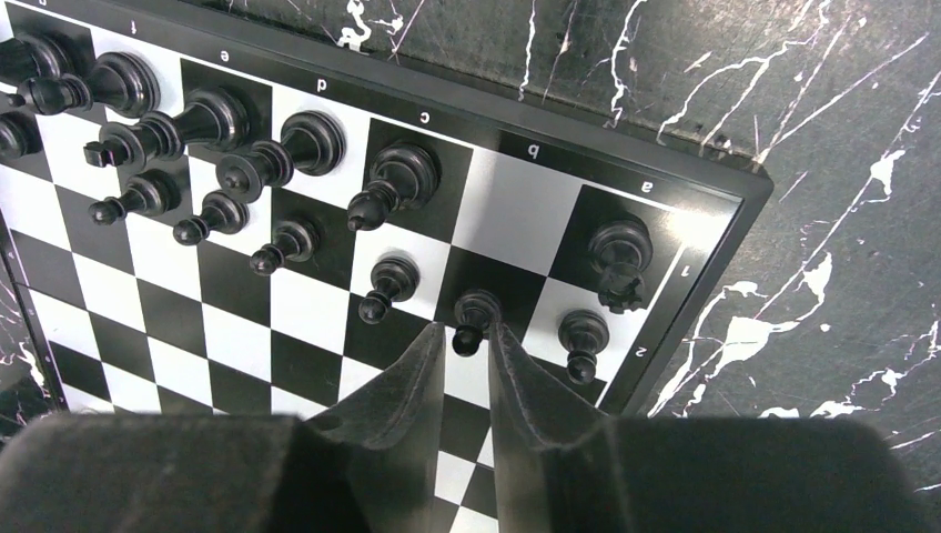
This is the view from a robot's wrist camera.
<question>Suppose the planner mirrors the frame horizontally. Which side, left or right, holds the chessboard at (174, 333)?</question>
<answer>Right.</answer>
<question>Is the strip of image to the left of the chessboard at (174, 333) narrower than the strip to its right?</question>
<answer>Yes.</answer>
